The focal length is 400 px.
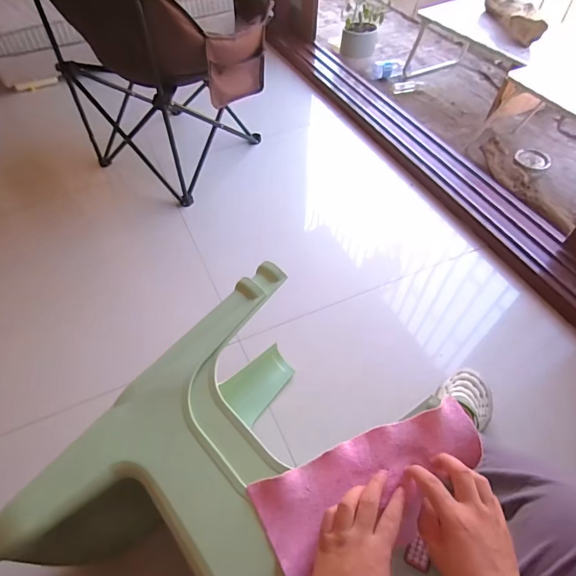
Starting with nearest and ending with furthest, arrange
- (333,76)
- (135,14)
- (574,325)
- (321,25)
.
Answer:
(135,14), (574,325), (333,76), (321,25)

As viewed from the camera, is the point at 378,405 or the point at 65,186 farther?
the point at 65,186

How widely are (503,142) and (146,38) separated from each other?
133.5 centimetres

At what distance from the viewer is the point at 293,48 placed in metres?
1.88

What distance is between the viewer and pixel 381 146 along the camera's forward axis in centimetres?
148.5

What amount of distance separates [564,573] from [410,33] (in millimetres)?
2407

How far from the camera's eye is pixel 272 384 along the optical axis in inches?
35.42

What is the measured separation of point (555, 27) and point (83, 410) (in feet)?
7.62

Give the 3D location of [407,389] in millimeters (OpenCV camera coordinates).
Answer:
(299, 260, 1037)

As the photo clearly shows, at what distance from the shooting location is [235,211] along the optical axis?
5.120 feet

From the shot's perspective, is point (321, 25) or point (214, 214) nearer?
point (214, 214)

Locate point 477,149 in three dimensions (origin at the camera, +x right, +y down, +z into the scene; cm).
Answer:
(68.7, -50.8, 153.9)

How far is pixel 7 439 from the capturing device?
0.92 m

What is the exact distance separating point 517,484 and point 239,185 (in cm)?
129.1

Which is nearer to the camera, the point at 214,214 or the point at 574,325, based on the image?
the point at 574,325

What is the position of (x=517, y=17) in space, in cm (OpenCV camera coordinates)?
(76.5, -91.1, 143.5)

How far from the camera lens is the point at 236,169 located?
1492 millimetres

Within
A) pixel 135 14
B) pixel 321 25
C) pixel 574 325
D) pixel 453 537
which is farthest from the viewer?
pixel 321 25

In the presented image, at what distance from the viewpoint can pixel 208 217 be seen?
1.41 meters

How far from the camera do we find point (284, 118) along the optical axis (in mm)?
1783

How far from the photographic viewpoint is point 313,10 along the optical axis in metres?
1.80

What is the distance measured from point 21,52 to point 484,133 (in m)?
1.93

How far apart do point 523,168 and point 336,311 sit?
879 millimetres
